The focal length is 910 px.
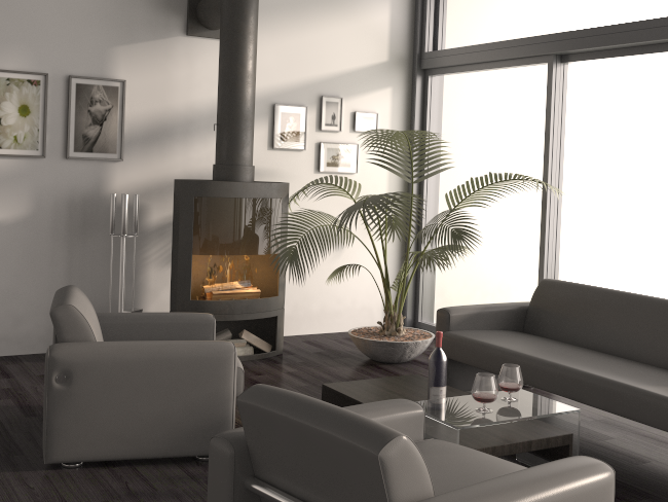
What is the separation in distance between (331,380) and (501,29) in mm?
3897

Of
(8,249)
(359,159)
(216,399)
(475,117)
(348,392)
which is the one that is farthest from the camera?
(475,117)

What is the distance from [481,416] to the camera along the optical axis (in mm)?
3876

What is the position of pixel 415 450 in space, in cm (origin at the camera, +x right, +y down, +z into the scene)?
(21, 51, 237)

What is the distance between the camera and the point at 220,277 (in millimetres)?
6670

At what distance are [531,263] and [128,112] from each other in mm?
4060

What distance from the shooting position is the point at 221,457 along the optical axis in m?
2.84

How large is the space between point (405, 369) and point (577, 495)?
3.72m

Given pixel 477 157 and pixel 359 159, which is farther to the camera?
pixel 477 157

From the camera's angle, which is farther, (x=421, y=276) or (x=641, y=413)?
(x=421, y=276)

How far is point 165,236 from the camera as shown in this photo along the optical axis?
677 centimetres

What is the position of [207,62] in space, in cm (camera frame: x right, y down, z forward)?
(-95, -141, 679)

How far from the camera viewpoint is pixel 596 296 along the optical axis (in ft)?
17.5

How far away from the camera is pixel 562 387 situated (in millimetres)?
4573

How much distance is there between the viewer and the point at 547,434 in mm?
3989

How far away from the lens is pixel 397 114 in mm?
7661

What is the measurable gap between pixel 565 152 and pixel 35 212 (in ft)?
16.1

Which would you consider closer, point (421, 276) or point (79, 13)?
point (79, 13)

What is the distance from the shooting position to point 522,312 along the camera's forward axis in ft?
18.9

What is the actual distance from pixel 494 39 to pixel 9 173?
433cm

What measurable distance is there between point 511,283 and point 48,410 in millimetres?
5279

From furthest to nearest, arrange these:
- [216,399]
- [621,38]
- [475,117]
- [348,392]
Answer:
[475,117] > [621,38] > [348,392] > [216,399]

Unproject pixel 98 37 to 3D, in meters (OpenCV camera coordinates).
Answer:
(-1.66, -1.50, 6.37)
